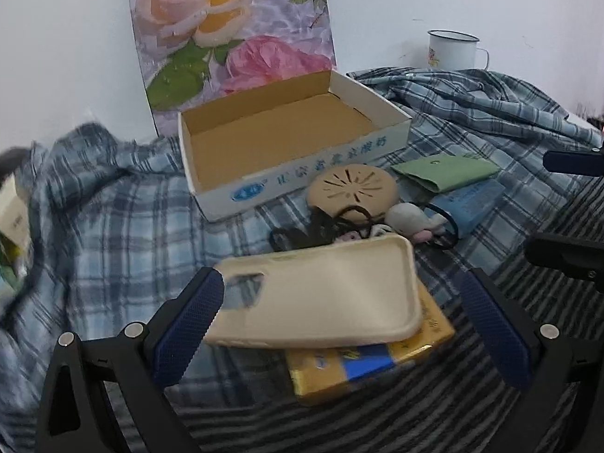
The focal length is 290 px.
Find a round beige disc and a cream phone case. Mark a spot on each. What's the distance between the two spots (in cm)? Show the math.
Round beige disc: at (366, 187), depth ≈ 25.3 cm
Cream phone case: at (343, 294), depth ≈ 15.7 cm
Gap across the image ≈ 6.5 cm
Depth gap = 25.3 − 15.7 = 9.6 cm
Distance = √(gap across the image² + depth gap²) = √(6.5² + 9.6²) = 11.6 cm
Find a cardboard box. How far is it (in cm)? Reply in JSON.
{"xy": [255, 145], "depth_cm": 33.0}
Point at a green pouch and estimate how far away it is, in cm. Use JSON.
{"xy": [435, 172], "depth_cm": 24.5}
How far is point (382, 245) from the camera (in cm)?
17.9
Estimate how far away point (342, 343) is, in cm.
12.7
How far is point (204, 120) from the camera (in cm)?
35.0
